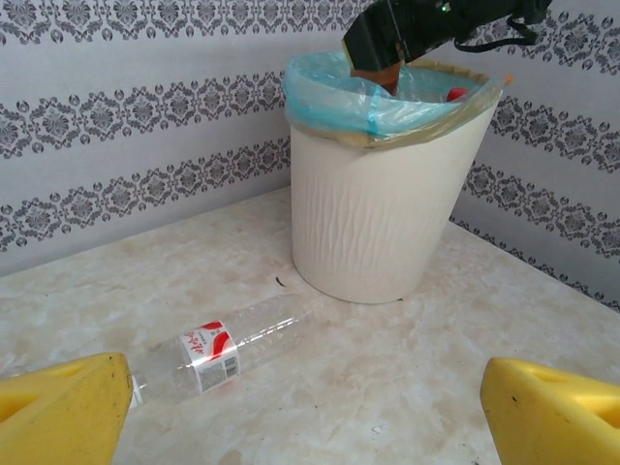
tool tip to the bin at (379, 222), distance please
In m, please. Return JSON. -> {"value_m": 0.379}
